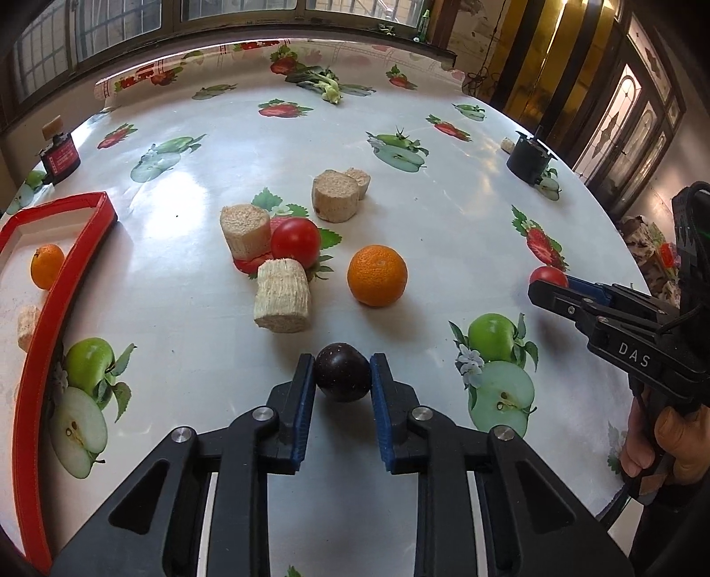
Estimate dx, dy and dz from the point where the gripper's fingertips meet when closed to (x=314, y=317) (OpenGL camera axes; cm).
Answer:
(-1.5, 2.0, -2.4)

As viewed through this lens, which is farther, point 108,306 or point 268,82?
point 268,82

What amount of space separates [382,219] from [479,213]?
112mm

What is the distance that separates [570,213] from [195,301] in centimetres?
47.0

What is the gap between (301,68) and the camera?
0.435m

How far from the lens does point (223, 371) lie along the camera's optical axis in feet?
0.421

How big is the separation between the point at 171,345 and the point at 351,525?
133 mm

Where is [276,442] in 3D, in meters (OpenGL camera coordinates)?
(-0.020, -0.046, -0.072)

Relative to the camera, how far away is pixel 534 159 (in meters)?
0.286

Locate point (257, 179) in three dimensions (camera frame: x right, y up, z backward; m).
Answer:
(-0.072, 0.096, -0.215)

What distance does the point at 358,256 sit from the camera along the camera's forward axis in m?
0.151

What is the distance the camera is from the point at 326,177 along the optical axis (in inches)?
7.22

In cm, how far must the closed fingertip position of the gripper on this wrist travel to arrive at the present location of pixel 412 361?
4.4

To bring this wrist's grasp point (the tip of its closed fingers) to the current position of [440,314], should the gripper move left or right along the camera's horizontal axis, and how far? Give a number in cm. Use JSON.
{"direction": "right", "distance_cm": 6.4}

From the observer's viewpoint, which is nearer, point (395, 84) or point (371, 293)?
point (371, 293)

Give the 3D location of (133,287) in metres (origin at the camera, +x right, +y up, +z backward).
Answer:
(-0.138, 0.002, -0.144)

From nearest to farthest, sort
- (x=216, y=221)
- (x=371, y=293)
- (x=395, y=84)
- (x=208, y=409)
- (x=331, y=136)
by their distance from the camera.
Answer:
1. (x=208, y=409)
2. (x=371, y=293)
3. (x=216, y=221)
4. (x=331, y=136)
5. (x=395, y=84)

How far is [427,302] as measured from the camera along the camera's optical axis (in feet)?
0.562

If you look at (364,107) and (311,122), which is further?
(364,107)

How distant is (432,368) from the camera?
14.7cm

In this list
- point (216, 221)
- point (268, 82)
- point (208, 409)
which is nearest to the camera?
point (208, 409)

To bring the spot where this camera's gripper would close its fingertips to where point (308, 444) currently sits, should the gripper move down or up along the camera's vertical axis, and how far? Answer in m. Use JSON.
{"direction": "down", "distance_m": 0.038}

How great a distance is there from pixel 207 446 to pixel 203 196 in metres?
0.196

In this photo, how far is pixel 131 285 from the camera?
14.4 centimetres

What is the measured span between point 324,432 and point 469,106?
68.7 centimetres

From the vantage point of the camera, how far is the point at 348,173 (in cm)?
20.6

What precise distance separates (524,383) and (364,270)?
13.4 cm
